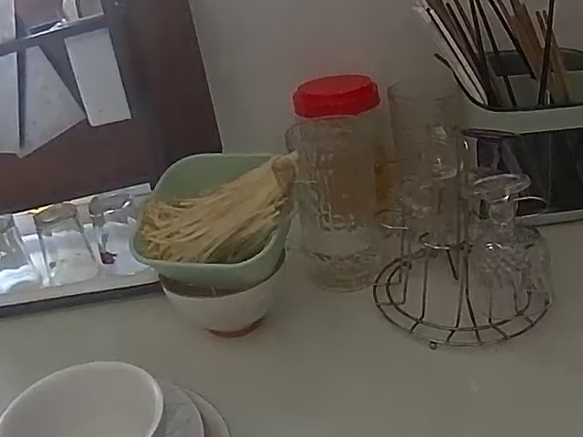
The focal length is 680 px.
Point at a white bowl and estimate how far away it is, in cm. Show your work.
Pixel: (227, 312)
Edge pixels: (176, 310), (273, 300)
Size in the image = sqrt((273 - 176)**2 + (310 - 300)**2) = 98 px
Real size ~ 8.5 cm
Distance = focal length * real size / size in the image = 680 * 8.5 / 98 = 59.0 cm
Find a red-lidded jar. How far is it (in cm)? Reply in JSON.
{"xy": [339, 139], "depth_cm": 62.9}
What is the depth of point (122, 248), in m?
0.74
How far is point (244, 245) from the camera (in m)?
0.56
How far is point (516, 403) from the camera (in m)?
0.47
